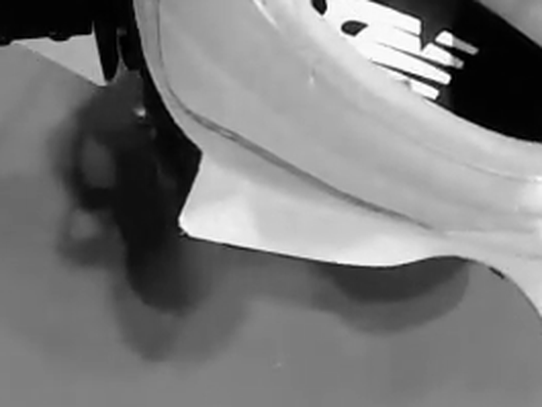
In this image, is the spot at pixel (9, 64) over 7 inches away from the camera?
Yep.
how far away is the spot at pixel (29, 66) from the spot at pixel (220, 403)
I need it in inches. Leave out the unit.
13.3
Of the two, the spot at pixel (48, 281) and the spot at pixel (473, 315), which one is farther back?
spot at pixel (473, 315)
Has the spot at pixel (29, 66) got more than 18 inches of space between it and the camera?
Nope.
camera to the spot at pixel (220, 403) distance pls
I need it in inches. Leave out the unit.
12.6
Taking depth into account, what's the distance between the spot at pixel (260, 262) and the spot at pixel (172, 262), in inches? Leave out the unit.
2.8
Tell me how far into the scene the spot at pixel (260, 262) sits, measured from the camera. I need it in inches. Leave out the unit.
13.6
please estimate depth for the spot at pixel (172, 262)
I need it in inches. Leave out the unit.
13.0
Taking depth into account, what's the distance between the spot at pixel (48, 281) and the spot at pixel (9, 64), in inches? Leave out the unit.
8.0
